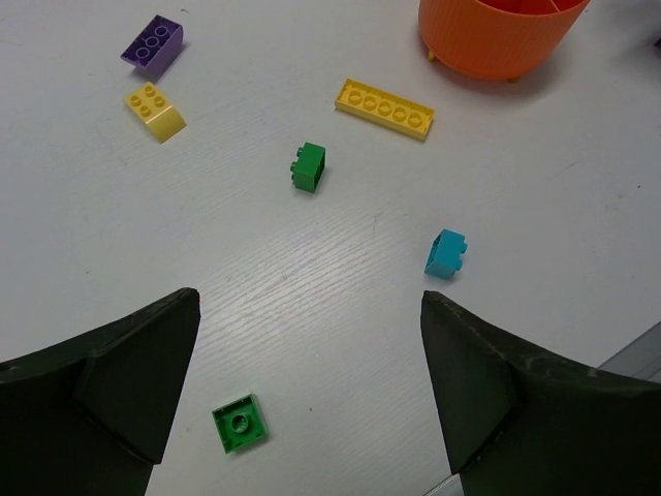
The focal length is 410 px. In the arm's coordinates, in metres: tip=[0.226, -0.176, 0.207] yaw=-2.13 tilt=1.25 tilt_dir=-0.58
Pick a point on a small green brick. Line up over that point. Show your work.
Small green brick: at (240, 423)
Going straight down, the gripper lands at: (307, 358)
Offset right in the image: about -0.050 m
Offset up in the image: about -0.050 m
Image right, in the arm's axes = (cos(yaw), sin(yaw)) = (cos(-2.13), sin(-2.13)) = (-0.531, -0.848)
Image up, in the arm's axes = (-sin(yaw), cos(yaw)) = (0.848, -0.531)
Move = offset right * image right + offset up * image up = -0.050 * (-0.531, -0.848) + (-0.050) * (0.848, -0.531) = (-0.016, 0.069) m
New position = tip + move = (0.226, -0.176) + (-0.016, 0.069) = (0.210, -0.107) m
Distance to move = sqrt((-0.016)^2 + 0.069^2) = 0.071 m
Already lined up (within 0.02 m)? 0.071 >= 0.02, so no
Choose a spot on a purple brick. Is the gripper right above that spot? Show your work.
Purple brick: at (155, 49)
Going straight down, the gripper lands at: (307, 358)
Offset right in the image: about -0.160 m
Offset up in the image: about 0.300 m
Image right, in the arm's axes = (cos(yaw), sin(yaw)) = (cos(-2.13), sin(-2.13)) = (-0.531, -0.848)
Image up, in the arm's axes = (-sin(yaw), cos(yaw)) = (0.848, -0.531)
Move = offset right * image right + offset up * image up = -0.160 * (-0.531, -0.848) + 0.300 * (0.848, -0.531) = (0.339, -0.024) m
New position = tip + move = (0.226, -0.176) + (0.339, -0.024) = (0.565, -0.200) m
Distance to move = sqrt(0.339^2 + (-0.024)^2) = 0.340 m
Lined up (within 0.02 m)? 0.340 >= 0.02, so no
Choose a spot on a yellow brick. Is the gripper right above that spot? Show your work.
Yellow brick: at (148, 102)
Going straight down, the gripper lands at: (307, 358)
Offset right in the image: about -0.158 m
Offset up in the image: about 0.234 m
Image right, in the arm's axes = (cos(yaw), sin(yaw)) = (cos(-2.13), sin(-2.13)) = (-0.531, -0.848)
Image up, in the arm's axes = (-sin(yaw), cos(yaw)) = (0.848, -0.531)
Move = offset right * image right + offset up * image up = -0.158 * (-0.531, -0.848) + 0.234 * (0.848, -0.531) = (0.282, 0.010) m
New position = tip + move = (0.226, -0.176) + (0.282, 0.010) = (0.508, -0.166) m
Distance to move = sqrt(0.282^2 + 0.010^2) = 0.282 m
Lined up (within 0.02 m)? 0.282 >= 0.02, so no
